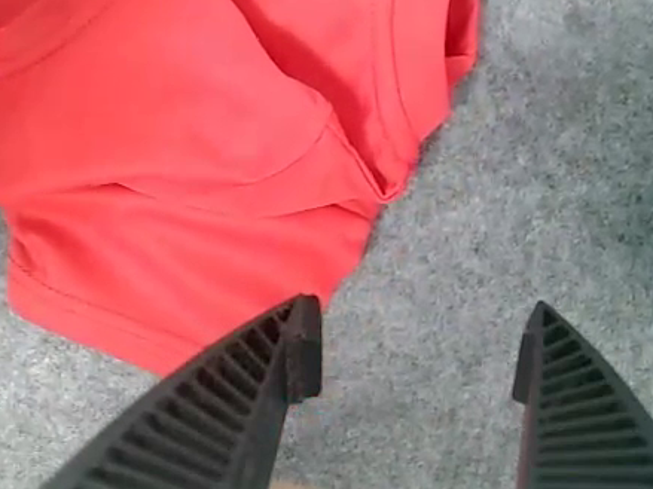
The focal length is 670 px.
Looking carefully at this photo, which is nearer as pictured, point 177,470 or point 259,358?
point 177,470

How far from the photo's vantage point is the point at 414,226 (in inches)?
9.98

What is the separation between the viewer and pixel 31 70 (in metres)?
0.233

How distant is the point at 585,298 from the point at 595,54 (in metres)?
0.093

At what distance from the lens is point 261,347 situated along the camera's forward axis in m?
0.121

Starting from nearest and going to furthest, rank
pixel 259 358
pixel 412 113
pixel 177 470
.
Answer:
pixel 177 470 → pixel 259 358 → pixel 412 113

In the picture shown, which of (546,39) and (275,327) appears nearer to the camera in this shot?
(275,327)

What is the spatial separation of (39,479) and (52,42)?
16.5 cm

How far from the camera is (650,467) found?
3.40 inches

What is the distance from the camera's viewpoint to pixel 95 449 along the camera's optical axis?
90 mm

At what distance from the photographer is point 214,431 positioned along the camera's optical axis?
0.097 meters

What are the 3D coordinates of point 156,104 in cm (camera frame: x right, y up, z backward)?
(-5.7, 4.7, -22.9)

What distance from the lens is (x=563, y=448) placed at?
0.300 feet

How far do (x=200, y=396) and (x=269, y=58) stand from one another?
146 millimetres

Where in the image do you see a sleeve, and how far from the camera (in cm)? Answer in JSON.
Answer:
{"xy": [420, 42], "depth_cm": 21.0}

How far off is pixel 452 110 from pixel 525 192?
4.2 centimetres

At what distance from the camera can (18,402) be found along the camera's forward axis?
0.265 m

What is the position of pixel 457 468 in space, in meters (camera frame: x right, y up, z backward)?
(0.053, -0.090, -0.272)
